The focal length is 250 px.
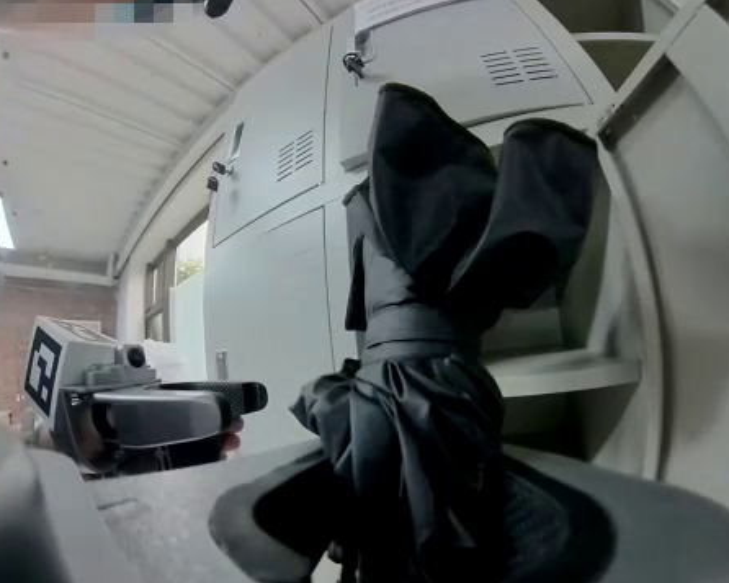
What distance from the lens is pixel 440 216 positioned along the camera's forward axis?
93 millimetres

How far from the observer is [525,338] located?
47.6 cm

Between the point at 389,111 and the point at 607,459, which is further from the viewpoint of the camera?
the point at 607,459

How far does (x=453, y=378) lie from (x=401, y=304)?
0.035m

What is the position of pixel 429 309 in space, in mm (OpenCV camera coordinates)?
(25, 7, 95)

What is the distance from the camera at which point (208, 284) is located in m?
0.406

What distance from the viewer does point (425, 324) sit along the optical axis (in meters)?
0.094

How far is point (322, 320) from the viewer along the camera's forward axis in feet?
0.843

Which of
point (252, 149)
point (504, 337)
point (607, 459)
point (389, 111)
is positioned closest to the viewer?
point (389, 111)

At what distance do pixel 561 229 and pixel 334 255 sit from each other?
216 millimetres

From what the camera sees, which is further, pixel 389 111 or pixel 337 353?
pixel 337 353

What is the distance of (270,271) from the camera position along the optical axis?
1.029 ft

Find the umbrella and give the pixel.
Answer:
(424,397)

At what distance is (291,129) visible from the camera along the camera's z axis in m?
0.345

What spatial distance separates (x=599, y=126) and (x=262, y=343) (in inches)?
16.59

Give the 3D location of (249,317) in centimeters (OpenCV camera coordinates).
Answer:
(-15.8, 3.3, 32.8)

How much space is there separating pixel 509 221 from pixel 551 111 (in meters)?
0.204

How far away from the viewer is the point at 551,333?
1.463ft
